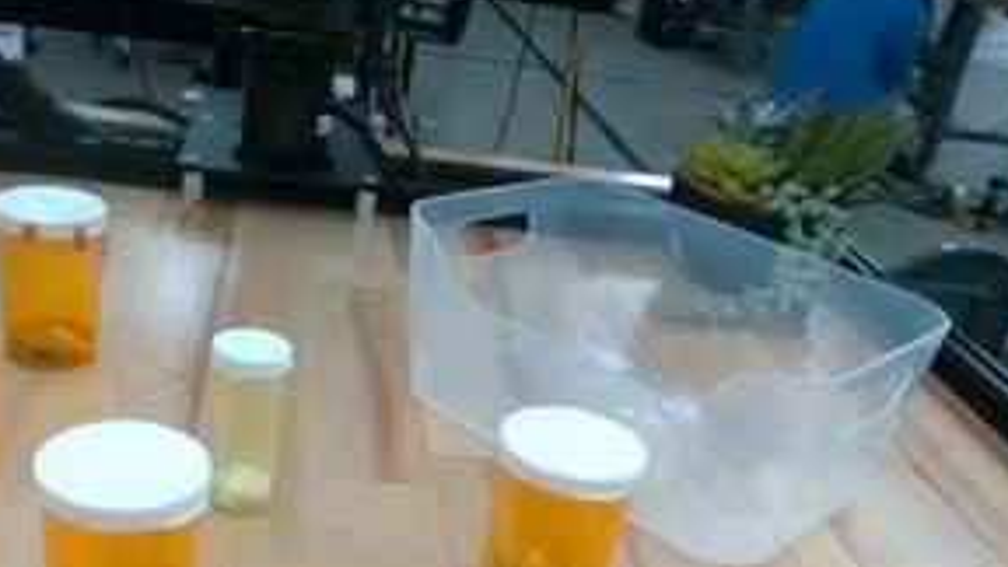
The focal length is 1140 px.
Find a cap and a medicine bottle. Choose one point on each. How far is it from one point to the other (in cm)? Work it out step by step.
Cap: pixel (124, 470), depth ≈ 30.0 cm
Medicine bottle: pixel (572, 456), depth ≈ 34.4 cm
Gap across the image ≈ 12.4 cm
Depth gap = 34.4 - 30.0 = 4.4 cm
Total distance = √(gap across the image² + depth gap²) = √(12.4² + 4.4²) = 13.2 cm
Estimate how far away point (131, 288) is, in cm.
57.5
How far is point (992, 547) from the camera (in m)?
0.458
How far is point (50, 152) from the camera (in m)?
0.710
